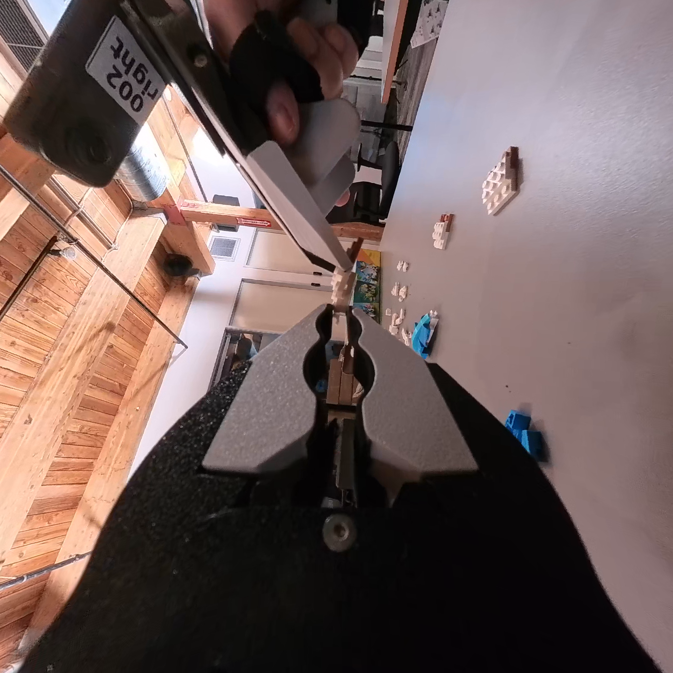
Q1. Is the spot at pixel (291, 336) or is the spot at pixel (52, 19) the farther one from the camera?
1. the spot at pixel (52, 19) 2. the spot at pixel (291, 336)
A1. 1

Q2. In this image, which is closer: the spot at pixel (86, 214) or the spot at pixel (119, 242)?
1. the spot at pixel (119, 242) 2. the spot at pixel (86, 214)
A2. 2

Q3. From this vantage point, how far off is the spot at pixel (221, 424)?
1. 7 centimeters 2. 20 centimeters 3. 12 centimeters
A3. 1

